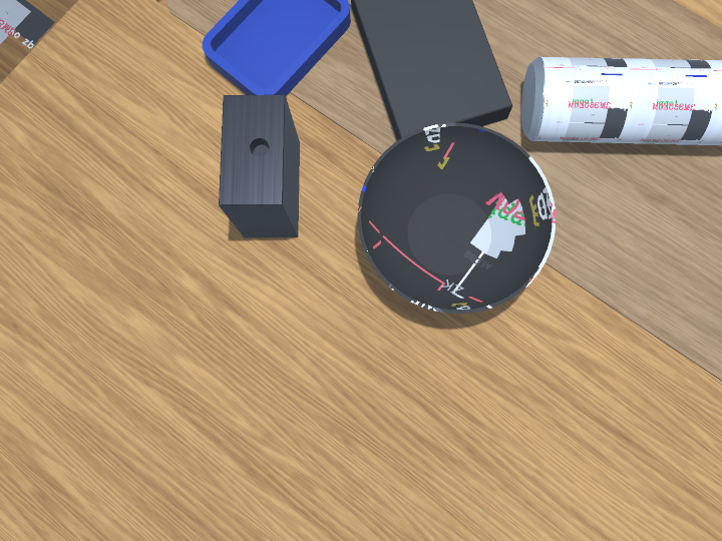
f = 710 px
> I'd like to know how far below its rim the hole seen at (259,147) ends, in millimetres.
10 mm
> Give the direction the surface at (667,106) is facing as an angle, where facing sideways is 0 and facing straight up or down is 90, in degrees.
59 degrees
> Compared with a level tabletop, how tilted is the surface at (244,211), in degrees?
90 degrees
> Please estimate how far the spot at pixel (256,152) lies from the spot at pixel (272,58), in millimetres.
111 mm
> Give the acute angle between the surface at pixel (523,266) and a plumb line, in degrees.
29 degrees
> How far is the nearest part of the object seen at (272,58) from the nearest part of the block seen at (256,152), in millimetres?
26 mm
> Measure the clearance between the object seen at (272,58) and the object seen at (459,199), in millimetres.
94 mm
